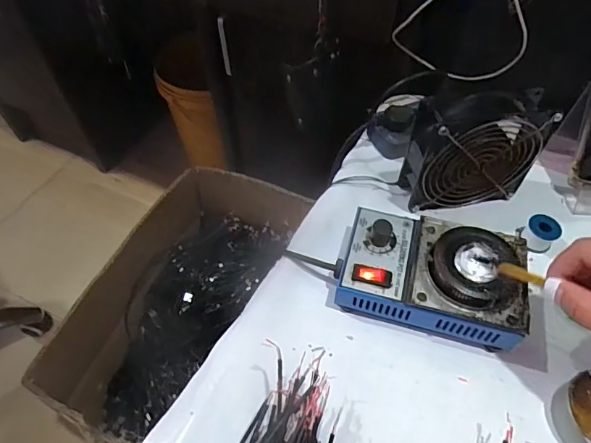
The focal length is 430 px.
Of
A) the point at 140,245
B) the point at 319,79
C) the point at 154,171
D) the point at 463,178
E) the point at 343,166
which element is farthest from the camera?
the point at 154,171

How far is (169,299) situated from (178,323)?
0.049m

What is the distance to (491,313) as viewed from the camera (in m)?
0.340

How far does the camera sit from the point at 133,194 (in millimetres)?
1235

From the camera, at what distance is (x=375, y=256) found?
37.5cm

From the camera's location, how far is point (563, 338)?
37.3cm

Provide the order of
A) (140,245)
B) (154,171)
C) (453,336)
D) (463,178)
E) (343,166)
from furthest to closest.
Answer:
(154,171), (140,245), (343,166), (463,178), (453,336)

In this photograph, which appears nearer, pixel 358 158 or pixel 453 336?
pixel 453 336

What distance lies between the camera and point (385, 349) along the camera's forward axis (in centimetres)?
36.6

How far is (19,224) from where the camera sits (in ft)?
3.399

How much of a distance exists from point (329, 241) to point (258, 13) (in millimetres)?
385

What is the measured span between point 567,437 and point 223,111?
2.305 ft

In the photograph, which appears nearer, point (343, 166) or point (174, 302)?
point (343, 166)

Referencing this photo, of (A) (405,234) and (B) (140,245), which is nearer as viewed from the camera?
(A) (405,234)

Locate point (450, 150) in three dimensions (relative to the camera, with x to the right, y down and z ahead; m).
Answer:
(0.140, -0.064, 0.389)

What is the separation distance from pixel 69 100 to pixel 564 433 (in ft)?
3.628

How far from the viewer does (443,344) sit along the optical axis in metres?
0.372

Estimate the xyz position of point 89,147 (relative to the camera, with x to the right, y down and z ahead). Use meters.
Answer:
(-0.544, -0.196, 1.137)

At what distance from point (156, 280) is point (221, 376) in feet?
1.582

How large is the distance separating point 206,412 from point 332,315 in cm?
13.1

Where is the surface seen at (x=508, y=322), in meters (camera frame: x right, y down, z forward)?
(0.166, 0.079, 0.335)

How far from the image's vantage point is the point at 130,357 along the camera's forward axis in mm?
763

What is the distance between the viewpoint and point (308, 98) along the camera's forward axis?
60.2cm
